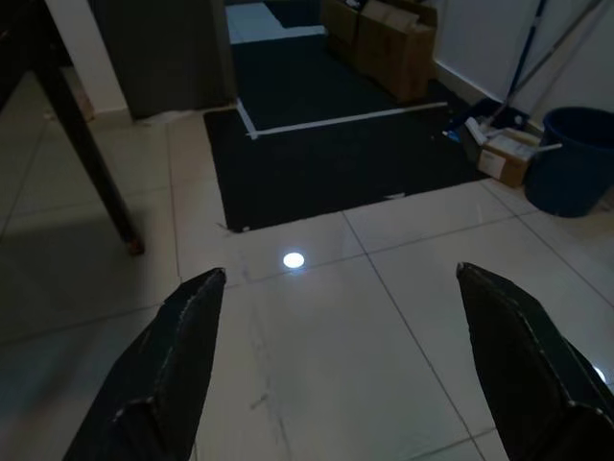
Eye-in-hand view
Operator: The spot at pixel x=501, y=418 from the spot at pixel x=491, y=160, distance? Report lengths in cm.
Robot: Best guess: 145.6 cm.
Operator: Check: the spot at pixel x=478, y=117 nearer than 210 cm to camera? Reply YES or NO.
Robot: YES.
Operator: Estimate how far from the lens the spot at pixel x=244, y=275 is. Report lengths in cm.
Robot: Depth: 111.3 cm.
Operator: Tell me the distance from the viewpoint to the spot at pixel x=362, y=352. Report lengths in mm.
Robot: That's 928 mm.
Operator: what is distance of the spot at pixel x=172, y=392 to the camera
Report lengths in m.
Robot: The camera is 0.072 m from the spot at pixel x=172, y=392.
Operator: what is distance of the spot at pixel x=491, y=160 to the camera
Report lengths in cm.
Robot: 138.4 cm or so.
